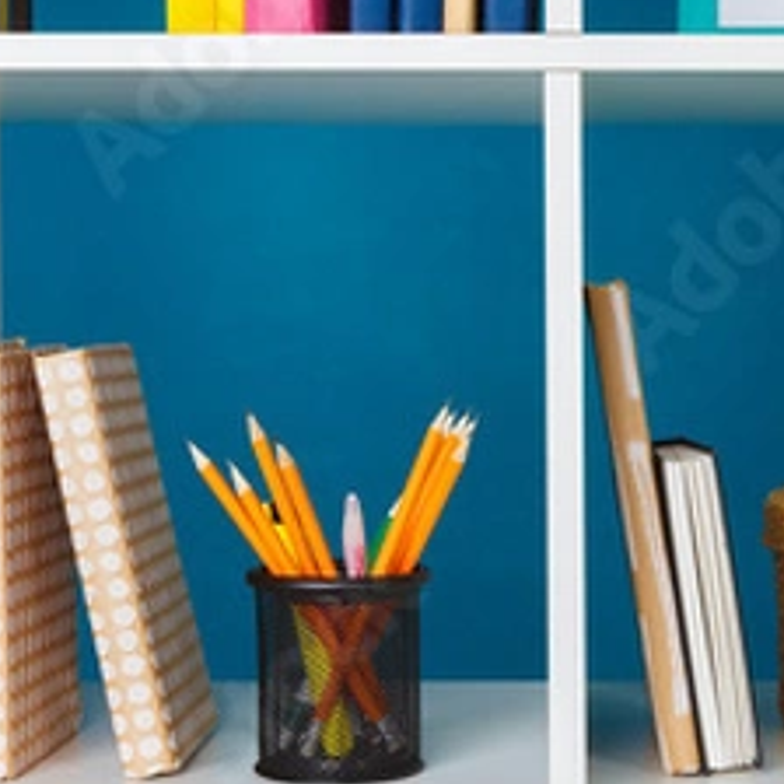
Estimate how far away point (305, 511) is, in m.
1.475
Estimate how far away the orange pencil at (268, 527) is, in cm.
146.6
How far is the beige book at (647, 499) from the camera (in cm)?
144.8
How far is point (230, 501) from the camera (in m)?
1.463
